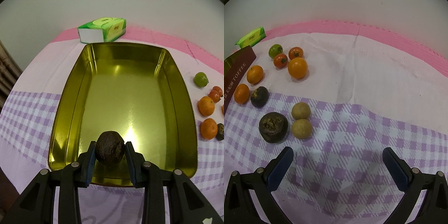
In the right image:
Q: Camera distance of the smaller dark fruit at (259, 97)? Roughly is fine. Don't use digits.
A: One hundred thirty-six millimetres.
Q: From where this photo was taken, how far away is point (289, 66)? Roughly is fine. Don't use digits.
A: One hundred forty-seven millimetres.
Q: What's the range from the camera to the pink mat at (371, 29)? Roughly is fine. Don't use digits.
A: Two hundred eighty-two millimetres.
Q: Is the distance from the camera to the green fruit at (275, 50) greater than the distance to point (364, 142)? Write 1 for yes and 0 for no.
A: 1
